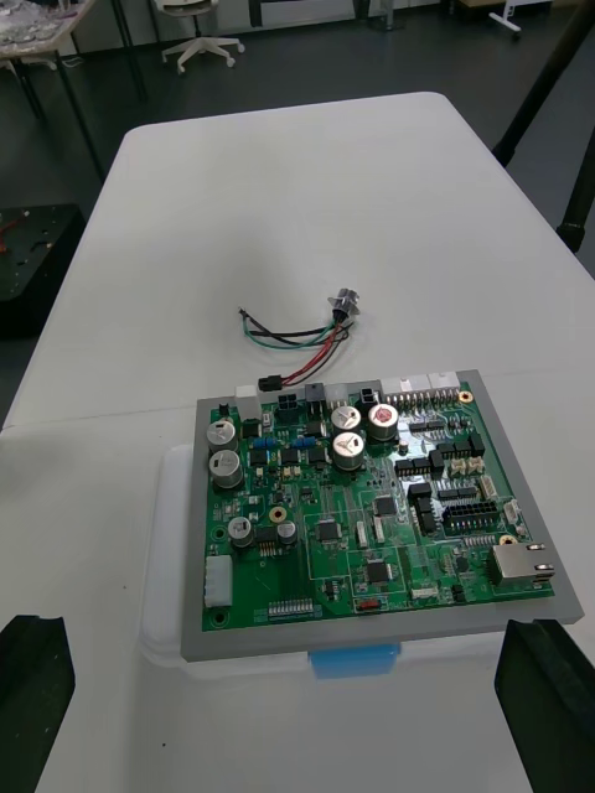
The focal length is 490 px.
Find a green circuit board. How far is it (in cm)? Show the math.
Pixel: (371, 538)
Opposite edges: (206, 520), (510, 491)
Span in pixels = sqrt((510 - 206)^2 + (520 - 491)^2) = 305 px
Physical span ≈ 17.0 cm
Depth = focal length * physical span / span in pixels = 490 * 17.0 / 305 = 27.3 cm
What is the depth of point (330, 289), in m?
0.64
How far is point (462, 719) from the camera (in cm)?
32.5
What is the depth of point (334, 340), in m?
0.56
